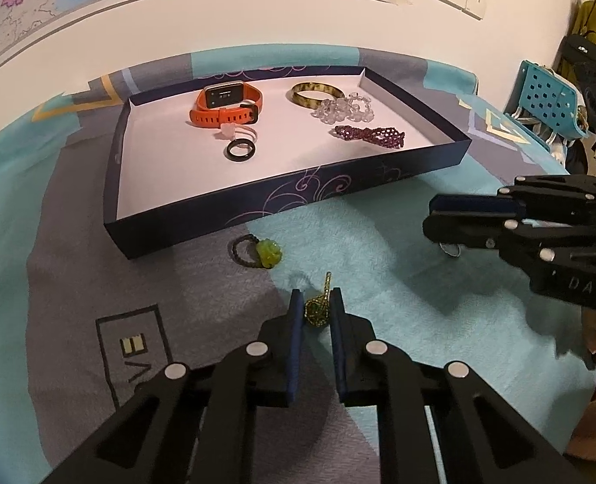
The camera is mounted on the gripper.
Q: Depth ordering question: the spot at pixel (155, 214) in front of the spot at pixel (114, 171) relative to the camera? True or false?
A: true
Q: Give me the range from the camera to the spot at pixel (453, 44). [inches]
A: around 15.0 inches
Q: Please tell me whether the spot at pixel (522, 311) or the spot at pixel (267, 75) is farther from the camera.
A: the spot at pixel (267, 75)
Q: Where along the depth axis is the spot at pixel (314, 37), counting from the camera? [inches]
A: around 12.2 inches
Q: Give me the direct distance from the spot at pixel (137, 203) to the spot at pixel (267, 75). [inches]
A: around 8.1 inches
Q: Can you tell how far the spot at pixel (137, 203) is from the camera? [inches]
A: around 6.2 inches
